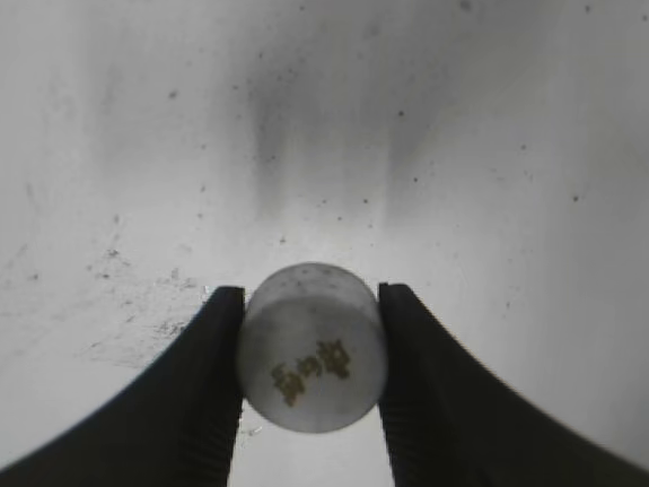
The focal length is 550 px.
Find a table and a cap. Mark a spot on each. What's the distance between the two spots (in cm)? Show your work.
Table: at (463, 130), depth ≈ 13.9 cm
Cap: at (313, 348), depth ≈ 9.9 cm
Gap across the image ≈ 5.8 cm
Depth gap = 13.9 - 9.9 = 4.0 cm
Total distance = √(gap across the image² + depth gap²) = √(5.8² + 4.0²) = 7.0 cm
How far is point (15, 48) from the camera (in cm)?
13.8
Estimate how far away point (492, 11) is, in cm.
12.7
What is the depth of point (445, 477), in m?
0.066
